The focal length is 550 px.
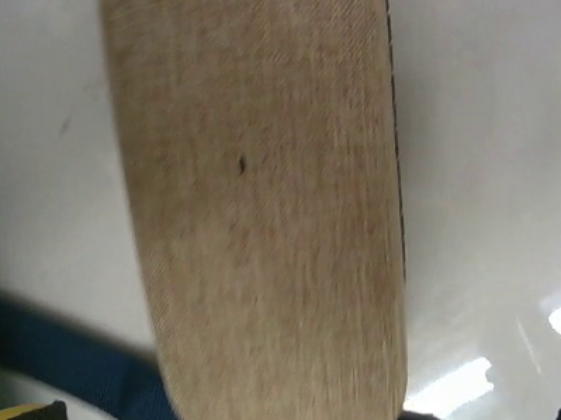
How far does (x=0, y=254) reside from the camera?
17.0 centimetres

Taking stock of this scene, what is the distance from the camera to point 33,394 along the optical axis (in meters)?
0.177

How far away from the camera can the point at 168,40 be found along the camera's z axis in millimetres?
115

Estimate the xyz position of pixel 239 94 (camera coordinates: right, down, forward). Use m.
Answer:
(-0.008, -0.023, 0.113)

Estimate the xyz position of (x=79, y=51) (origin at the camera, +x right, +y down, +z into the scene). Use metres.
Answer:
(-0.056, -0.044, 0.157)

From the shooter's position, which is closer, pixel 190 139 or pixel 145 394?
pixel 190 139

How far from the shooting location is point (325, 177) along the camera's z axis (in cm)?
11.4

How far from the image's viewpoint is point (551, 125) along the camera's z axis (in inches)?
5.46

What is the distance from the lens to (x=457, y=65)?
140 millimetres

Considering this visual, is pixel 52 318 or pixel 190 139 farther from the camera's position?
pixel 52 318

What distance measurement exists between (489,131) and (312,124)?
0.184ft

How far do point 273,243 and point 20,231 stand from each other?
0.091 metres

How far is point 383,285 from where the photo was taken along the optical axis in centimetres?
11.8

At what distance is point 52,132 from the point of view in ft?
0.529

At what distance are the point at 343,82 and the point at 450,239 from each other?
0.060 meters

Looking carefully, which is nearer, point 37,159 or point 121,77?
point 121,77

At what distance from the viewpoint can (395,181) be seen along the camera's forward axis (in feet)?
0.388

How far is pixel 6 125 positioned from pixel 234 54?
0.286 feet

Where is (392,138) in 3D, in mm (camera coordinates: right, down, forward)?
(24, -15, 116)

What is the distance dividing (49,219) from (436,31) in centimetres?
12.1

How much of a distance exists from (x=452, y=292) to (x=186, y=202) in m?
0.078
